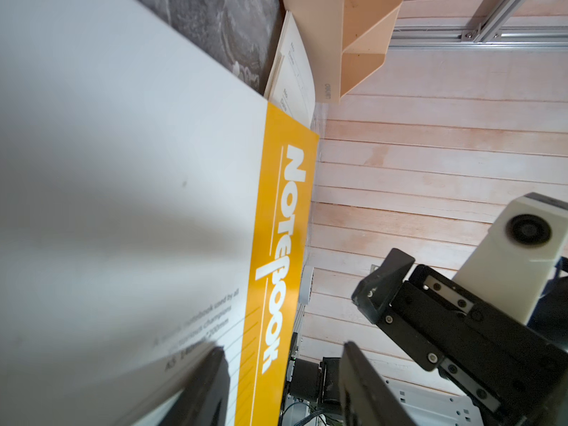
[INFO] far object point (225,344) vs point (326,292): Point (326,292)
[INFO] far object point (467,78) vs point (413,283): Point (467,78)
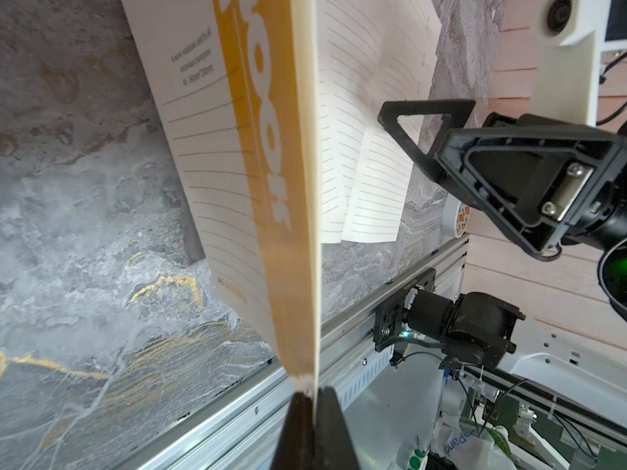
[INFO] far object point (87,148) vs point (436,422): Point (436,422)
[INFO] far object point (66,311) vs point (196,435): Point (196,435)
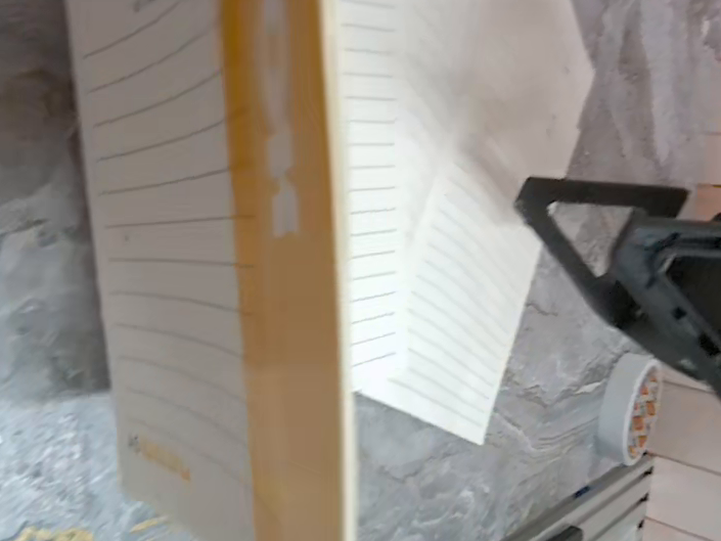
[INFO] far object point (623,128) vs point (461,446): Point (623,128)
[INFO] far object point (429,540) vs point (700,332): Point (429,540)
